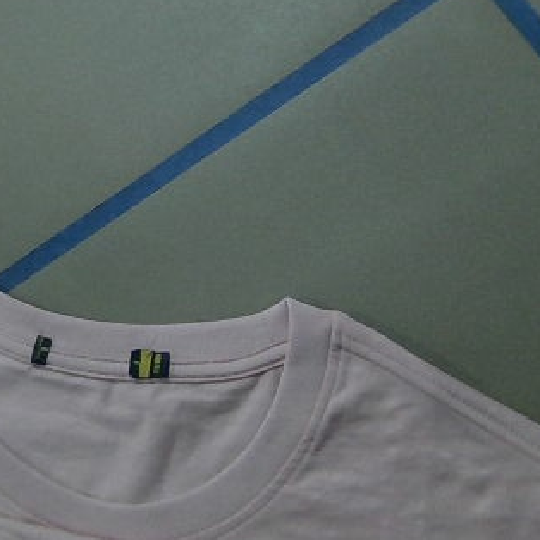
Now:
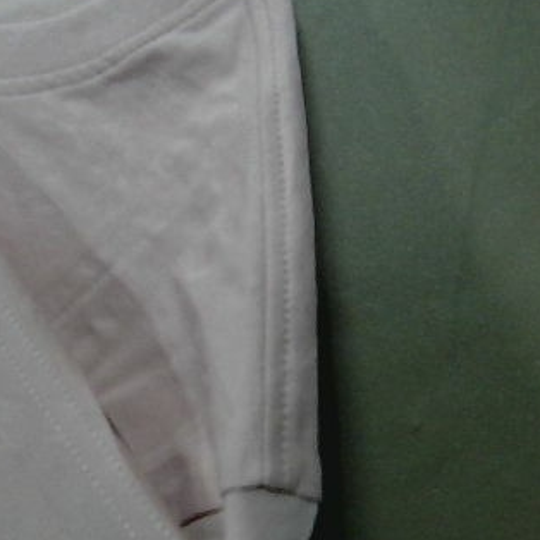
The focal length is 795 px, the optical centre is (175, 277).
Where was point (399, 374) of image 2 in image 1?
out of view
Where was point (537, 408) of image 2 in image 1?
out of view
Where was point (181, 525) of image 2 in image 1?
out of view
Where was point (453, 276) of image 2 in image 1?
out of view
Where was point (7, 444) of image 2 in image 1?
out of view
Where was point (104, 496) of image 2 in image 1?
out of view
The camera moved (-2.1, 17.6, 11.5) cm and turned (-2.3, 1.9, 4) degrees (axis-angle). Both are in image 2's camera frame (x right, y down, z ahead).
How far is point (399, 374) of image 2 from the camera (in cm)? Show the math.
Match in image 1: out of view, so can't triangulate
Depth ≈ 18.5 cm
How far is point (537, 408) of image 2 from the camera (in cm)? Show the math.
Match in image 1: out of view, so can't triangulate
Depth ≈ 17.7 cm
